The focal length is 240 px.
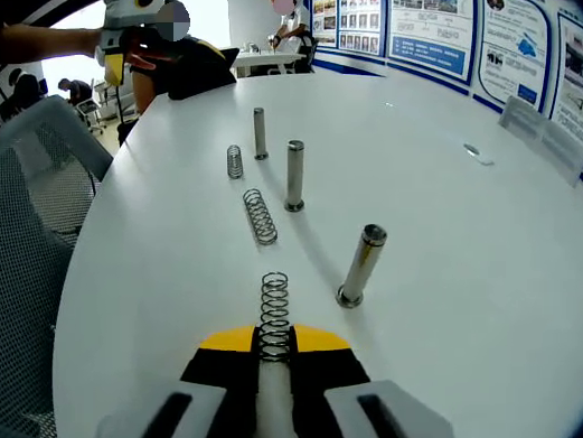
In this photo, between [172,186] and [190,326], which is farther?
[172,186]

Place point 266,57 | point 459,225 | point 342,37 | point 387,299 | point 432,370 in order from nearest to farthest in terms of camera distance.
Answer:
1. point 432,370
2. point 387,299
3. point 459,225
4. point 266,57
5. point 342,37

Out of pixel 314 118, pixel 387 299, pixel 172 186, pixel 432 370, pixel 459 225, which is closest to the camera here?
pixel 432 370

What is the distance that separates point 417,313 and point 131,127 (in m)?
1.204

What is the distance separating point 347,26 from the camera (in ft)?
8.422

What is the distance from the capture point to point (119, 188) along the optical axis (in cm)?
22.3

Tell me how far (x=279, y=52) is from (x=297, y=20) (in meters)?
0.451

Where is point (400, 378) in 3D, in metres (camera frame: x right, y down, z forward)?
(0.061, 0.087, 0.098)

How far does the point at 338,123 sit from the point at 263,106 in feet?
0.529

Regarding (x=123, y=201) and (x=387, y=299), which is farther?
(x=123, y=201)

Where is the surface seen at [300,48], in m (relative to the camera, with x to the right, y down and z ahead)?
(0.131, -1.870, 2.114)

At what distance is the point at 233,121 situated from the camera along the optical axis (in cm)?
36.2

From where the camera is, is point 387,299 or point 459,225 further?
point 459,225

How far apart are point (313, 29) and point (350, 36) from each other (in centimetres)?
121.4

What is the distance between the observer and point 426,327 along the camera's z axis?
4.70 inches

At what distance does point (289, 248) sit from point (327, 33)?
14.230 feet

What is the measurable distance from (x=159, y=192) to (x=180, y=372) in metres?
0.180

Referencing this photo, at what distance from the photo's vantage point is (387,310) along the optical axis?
131mm

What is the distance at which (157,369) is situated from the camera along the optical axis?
0.097 meters

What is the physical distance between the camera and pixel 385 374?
10.1 centimetres

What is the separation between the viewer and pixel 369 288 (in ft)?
0.470

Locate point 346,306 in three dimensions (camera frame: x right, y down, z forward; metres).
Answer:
(0.034, 0.052, 0.133)

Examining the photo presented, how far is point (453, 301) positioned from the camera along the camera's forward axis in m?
0.131
